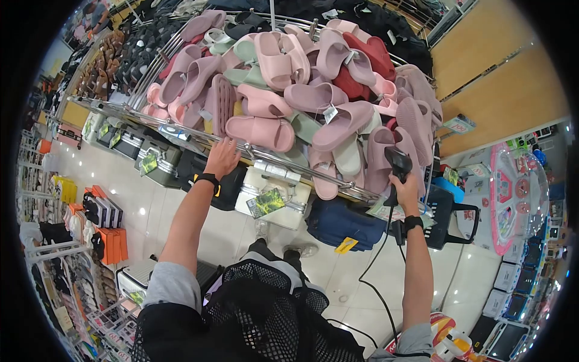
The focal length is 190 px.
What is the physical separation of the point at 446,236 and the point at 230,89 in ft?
4.606

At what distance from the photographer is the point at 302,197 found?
0.914 meters

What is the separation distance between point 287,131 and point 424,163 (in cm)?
50.3

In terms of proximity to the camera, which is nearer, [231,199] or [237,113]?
[237,113]

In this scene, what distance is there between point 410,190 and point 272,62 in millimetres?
587

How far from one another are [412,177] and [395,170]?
0.055 metres

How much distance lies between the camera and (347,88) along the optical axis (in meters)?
0.598

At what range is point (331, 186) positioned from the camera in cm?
68.2

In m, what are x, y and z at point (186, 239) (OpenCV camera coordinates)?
(-0.182, 0.087, 0.260)

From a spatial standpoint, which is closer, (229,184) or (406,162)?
(406,162)

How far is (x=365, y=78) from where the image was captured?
1.677 ft

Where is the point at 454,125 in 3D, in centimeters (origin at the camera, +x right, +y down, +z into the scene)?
(88.2, -34.4, 71.5)

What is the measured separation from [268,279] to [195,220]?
0.889 ft

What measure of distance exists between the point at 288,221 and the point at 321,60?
71.8 centimetres

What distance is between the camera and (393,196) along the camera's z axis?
0.449m

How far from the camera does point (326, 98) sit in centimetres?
57.4

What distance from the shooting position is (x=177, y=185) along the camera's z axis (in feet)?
2.938

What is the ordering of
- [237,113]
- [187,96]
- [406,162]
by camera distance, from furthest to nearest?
[237,113] → [187,96] → [406,162]

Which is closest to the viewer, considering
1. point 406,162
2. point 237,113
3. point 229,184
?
point 406,162

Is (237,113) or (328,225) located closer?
(237,113)

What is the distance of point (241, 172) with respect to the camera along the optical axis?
0.898 meters

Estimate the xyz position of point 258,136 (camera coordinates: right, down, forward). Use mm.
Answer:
(-124, -162, 576)

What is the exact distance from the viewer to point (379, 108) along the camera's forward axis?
0.605 m
